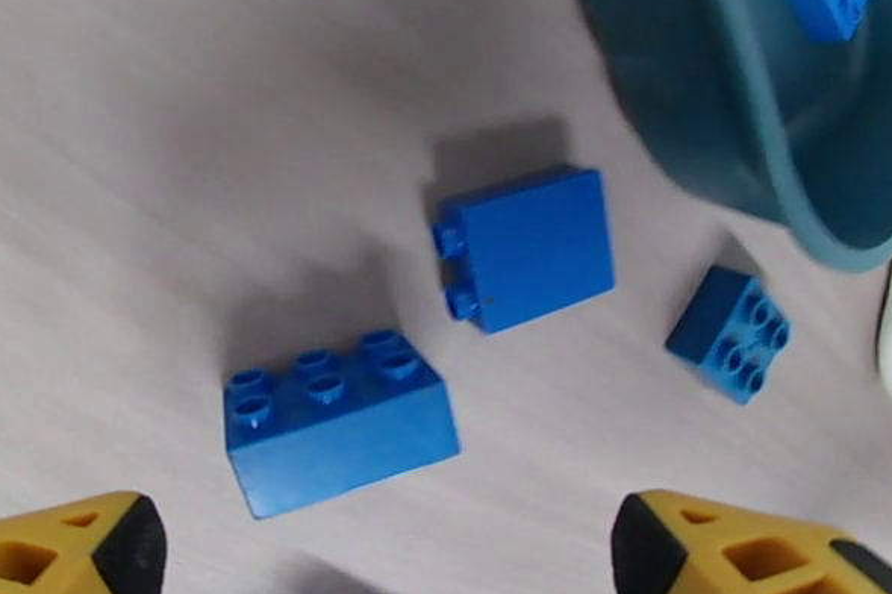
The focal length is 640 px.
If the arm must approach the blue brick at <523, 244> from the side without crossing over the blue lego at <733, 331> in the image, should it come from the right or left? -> left
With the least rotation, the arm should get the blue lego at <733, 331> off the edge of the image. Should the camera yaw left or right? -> left
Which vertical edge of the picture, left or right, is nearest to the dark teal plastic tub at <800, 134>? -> right
